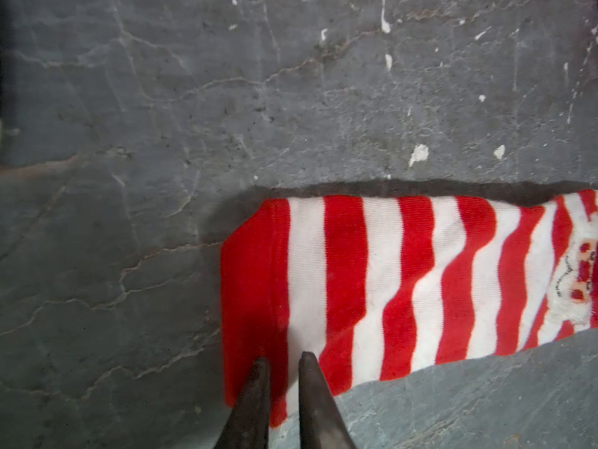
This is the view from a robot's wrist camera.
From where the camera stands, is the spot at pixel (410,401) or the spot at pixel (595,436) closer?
The spot at pixel (410,401).
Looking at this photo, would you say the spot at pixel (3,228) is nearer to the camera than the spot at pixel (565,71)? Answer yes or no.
Yes.
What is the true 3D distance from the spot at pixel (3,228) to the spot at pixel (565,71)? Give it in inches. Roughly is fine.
10 inches.
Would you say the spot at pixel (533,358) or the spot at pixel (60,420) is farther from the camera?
The spot at pixel (533,358).
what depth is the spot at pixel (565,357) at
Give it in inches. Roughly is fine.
7 inches.
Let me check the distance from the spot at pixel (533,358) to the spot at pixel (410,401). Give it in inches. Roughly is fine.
4 inches.
